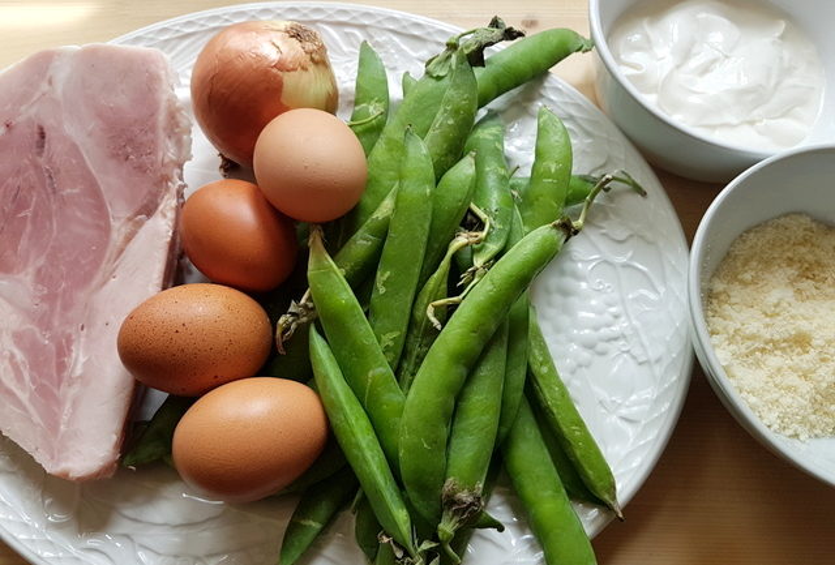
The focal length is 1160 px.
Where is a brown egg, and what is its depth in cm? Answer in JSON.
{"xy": [249, 439], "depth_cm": 39.9}
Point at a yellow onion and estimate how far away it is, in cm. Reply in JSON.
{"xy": [258, 81], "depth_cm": 44.6}
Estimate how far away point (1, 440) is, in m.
0.448
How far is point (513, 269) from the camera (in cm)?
42.2
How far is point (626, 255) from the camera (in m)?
0.483
